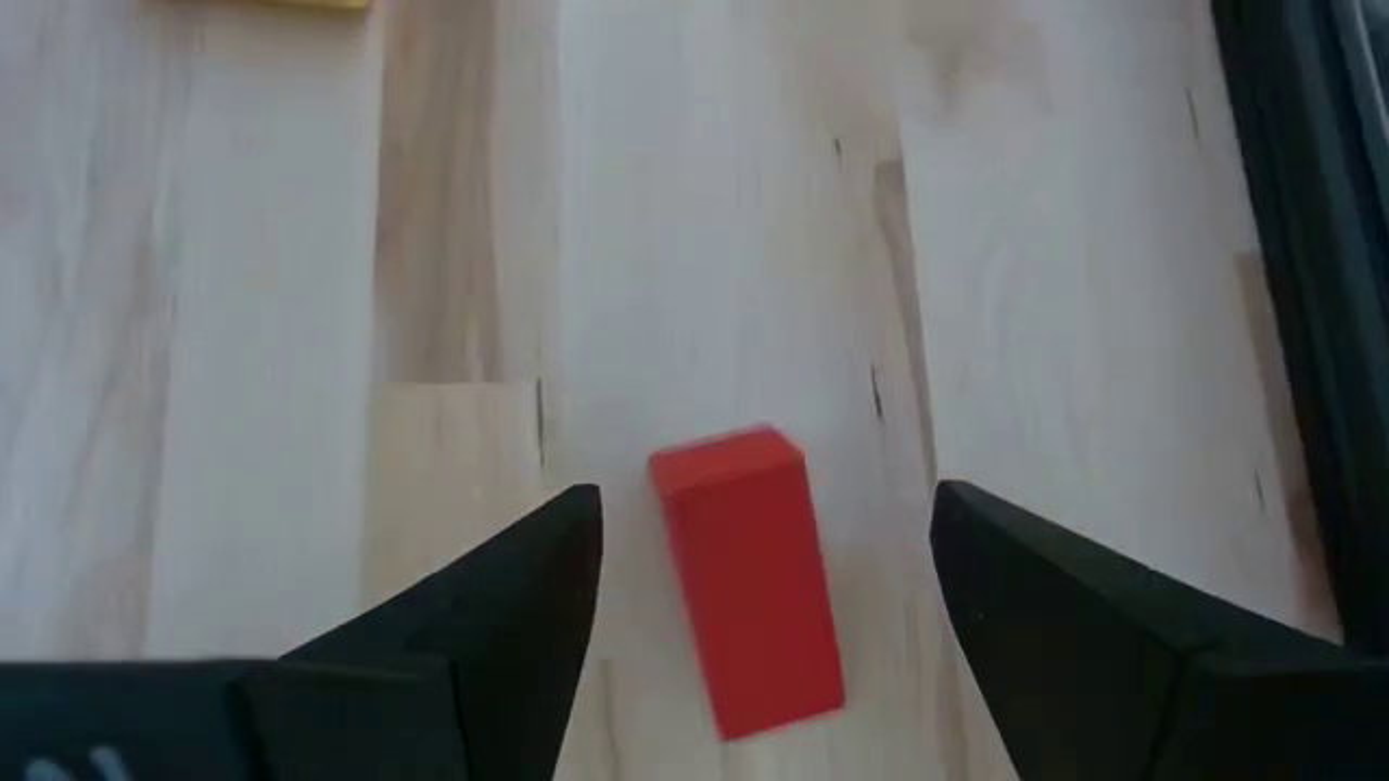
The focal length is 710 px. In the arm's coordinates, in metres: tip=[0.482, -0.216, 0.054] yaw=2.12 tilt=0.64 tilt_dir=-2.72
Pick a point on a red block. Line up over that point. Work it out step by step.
Red block: pixel (730, 478)
Going straight down, the gripper lands at: (746, 529)
Error right in the picture ≈ -0.003 m
Error up in the picture ≈ 0.009 m
Picture right, in the arm's axes = (cos(yaw), sin(yaw)) = (cos(2.12), sin(2.12)) = (-0.522, 0.853)
Picture up, in the arm's axes = (-sin(yaw), cos(yaw)) = (-0.853, -0.522)
Move = error right × picture right + error up × picture up = -0.003 × (-0.522, 0.853) + 0.009 × (-0.853, -0.522) = (-0.006, -0.007) m
Target = tip + move = (0.482, -0.216) + (-0.006, -0.007) = (0.476, -0.223) m
Length of the move = √((-0.006)² + (-0.007)²) = 0.009 m
Lined up to begin with (within 0.02 m)? 0.009 < 0.02, so yes
